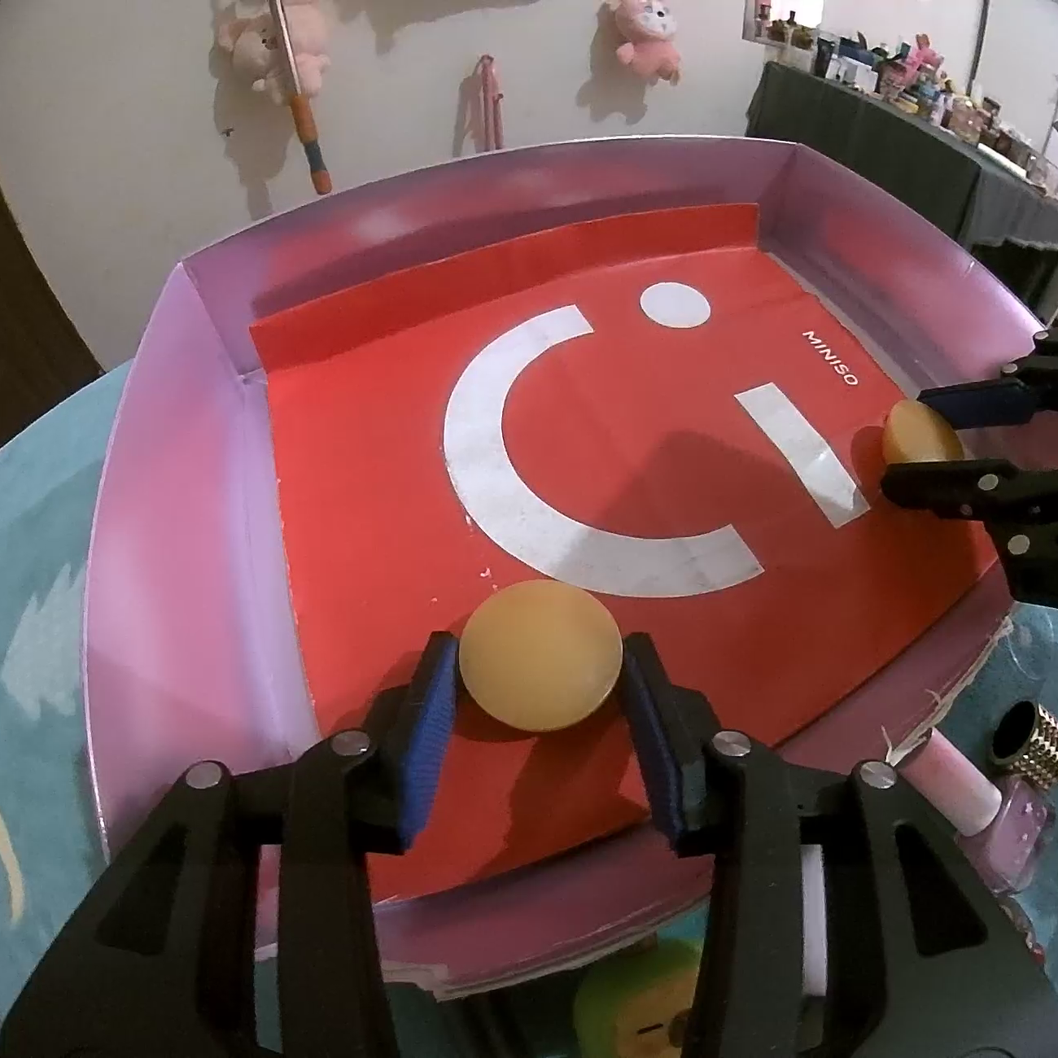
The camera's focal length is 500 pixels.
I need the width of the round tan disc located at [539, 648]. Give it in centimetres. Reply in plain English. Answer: That'd be about 3.7 cm.
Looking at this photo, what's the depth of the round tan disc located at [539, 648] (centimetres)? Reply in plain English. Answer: About 11.3 cm.
